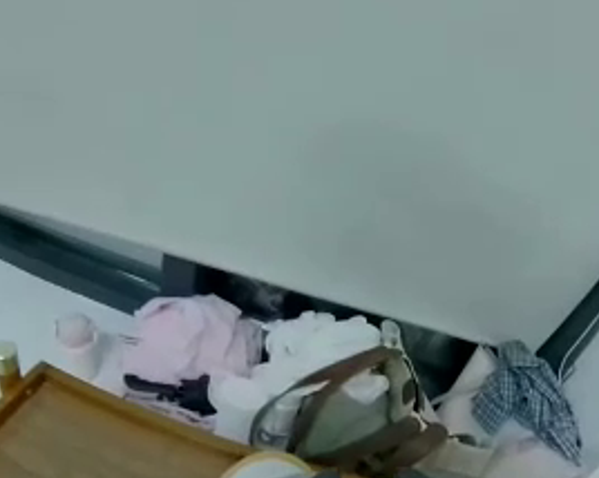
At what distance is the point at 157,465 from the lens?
9.44 inches

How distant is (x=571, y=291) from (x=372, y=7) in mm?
695

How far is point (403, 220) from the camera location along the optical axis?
591mm

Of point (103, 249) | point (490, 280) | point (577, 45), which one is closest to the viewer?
point (577, 45)

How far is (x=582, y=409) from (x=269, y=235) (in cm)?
76.0

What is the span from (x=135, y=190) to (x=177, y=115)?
158 mm

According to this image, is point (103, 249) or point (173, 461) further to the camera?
point (103, 249)

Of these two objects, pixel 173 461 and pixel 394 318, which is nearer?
pixel 173 461

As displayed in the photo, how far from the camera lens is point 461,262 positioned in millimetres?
607

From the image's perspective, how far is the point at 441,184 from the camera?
560mm

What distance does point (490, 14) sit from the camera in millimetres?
453

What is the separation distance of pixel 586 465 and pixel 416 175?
68.2 centimetres

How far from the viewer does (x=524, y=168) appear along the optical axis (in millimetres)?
527

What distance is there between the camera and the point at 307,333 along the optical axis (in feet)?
1.978

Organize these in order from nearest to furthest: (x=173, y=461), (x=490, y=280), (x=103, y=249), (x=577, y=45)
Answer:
(x=173, y=461) < (x=577, y=45) < (x=490, y=280) < (x=103, y=249)

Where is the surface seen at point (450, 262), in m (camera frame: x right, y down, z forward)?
(0.290, 0.039, 0.609)

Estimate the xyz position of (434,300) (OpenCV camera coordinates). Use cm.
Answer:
(27.5, 12.1, 64.2)

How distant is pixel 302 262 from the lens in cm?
63.8

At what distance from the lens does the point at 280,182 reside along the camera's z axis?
0.589 m

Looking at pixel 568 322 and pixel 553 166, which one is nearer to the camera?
pixel 553 166

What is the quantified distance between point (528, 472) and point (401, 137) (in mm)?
652

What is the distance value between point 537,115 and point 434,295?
39.5 centimetres

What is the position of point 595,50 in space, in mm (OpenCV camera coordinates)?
(486, -364, 431)
